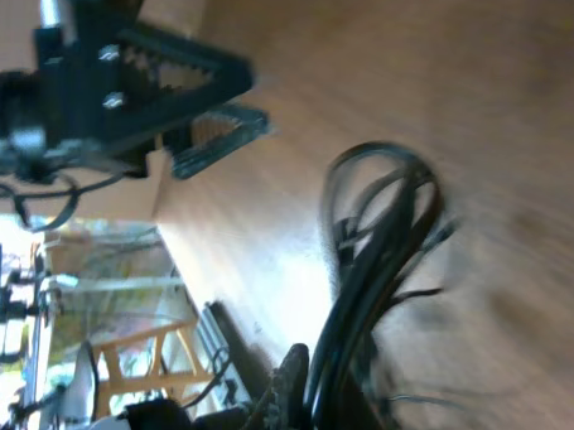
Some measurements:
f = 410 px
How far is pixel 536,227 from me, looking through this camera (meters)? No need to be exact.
About 0.26 meters
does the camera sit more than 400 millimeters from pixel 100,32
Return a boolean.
False
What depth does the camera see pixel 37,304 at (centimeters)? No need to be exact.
About 198 centimeters
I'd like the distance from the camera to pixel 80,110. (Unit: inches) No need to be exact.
About 7 inches
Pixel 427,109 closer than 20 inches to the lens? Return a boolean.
True
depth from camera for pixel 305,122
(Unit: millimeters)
About 479 millimeters
